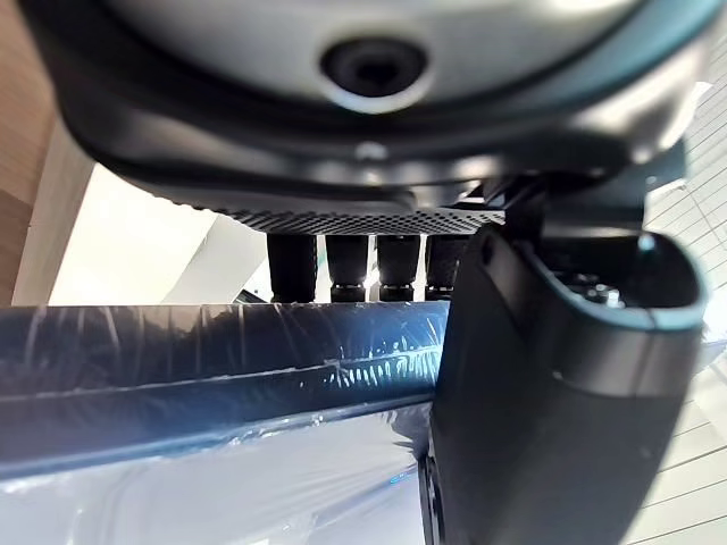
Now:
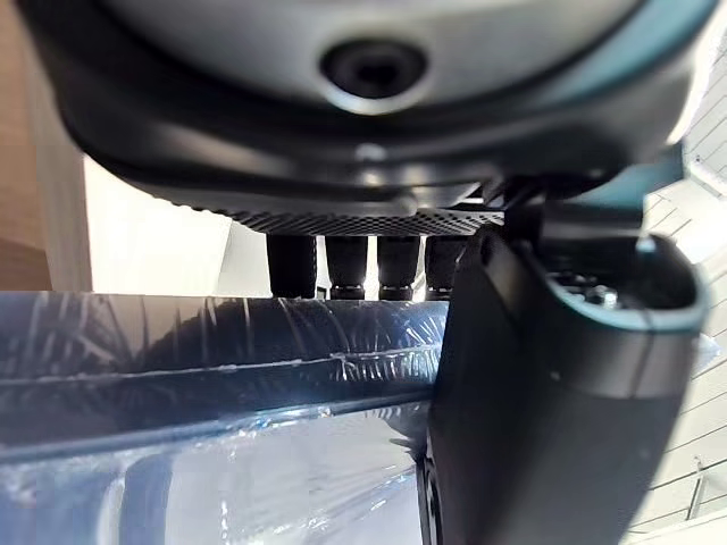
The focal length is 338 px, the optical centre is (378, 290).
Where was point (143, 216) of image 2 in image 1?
hidden
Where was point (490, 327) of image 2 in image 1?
on the gripper
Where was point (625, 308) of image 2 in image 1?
on the gripper
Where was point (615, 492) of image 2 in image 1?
on the gripper
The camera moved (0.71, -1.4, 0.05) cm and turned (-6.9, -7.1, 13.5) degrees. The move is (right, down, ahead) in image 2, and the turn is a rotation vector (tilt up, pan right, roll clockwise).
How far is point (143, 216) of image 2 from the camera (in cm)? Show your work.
In image 1: hidden, so can't triangulate
Estimated depth: about 15.3 cm
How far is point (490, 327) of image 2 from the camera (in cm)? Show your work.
In image 1: it moves with the camera, so can't triangulate
Estimated depth: about 5.9 cm
